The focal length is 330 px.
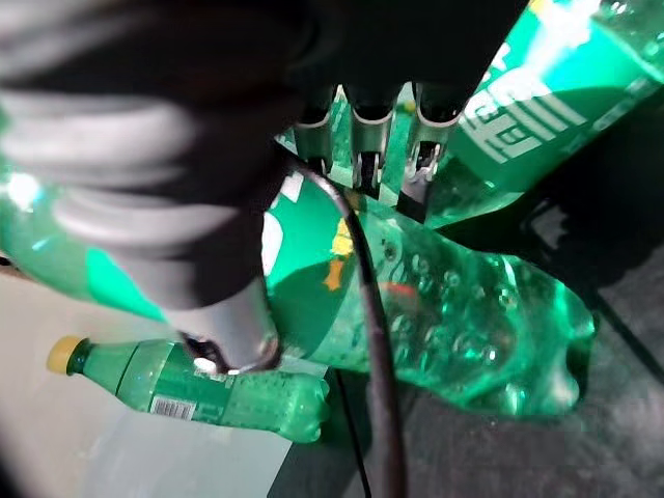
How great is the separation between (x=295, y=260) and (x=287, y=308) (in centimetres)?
1.6

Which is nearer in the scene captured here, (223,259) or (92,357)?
(223,259)

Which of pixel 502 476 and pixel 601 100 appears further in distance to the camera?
pixel 502 476

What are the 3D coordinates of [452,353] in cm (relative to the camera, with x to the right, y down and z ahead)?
(5.0, 3.2, 11.9)

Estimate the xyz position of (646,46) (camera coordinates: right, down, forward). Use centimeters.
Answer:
(10.3, -6.8, 9.9)

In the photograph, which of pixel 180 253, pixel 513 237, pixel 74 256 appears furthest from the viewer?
pixel 513 237

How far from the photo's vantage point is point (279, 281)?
0.101 m

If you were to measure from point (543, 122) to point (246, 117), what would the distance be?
0.121m

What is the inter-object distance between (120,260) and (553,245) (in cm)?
17.6

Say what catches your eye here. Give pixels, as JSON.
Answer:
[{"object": "green soda bottle", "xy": [457, 323]}]

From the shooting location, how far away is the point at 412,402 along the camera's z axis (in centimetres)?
20.5

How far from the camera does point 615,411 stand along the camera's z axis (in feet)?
0.382

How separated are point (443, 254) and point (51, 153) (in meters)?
0.111

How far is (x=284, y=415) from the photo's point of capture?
11.77 inches

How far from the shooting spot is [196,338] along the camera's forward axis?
86 mm

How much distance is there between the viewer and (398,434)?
0.062 meters

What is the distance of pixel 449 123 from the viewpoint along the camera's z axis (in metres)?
0.109

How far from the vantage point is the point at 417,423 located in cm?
19.7
